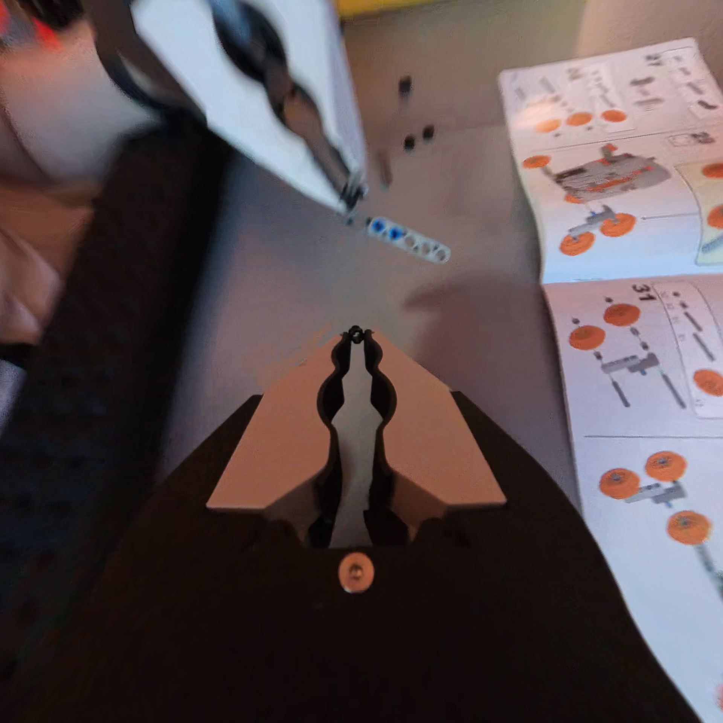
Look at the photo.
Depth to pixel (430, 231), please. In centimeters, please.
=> About 19.6 cm.
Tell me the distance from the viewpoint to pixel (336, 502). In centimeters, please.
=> About 15.2 cm.
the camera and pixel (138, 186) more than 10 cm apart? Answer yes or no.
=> Yes.
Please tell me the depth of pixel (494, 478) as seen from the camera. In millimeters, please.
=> About 70 mm.
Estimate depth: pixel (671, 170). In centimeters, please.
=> About 16.6 cm.
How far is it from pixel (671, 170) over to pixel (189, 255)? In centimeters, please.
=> About 28.8 cm.
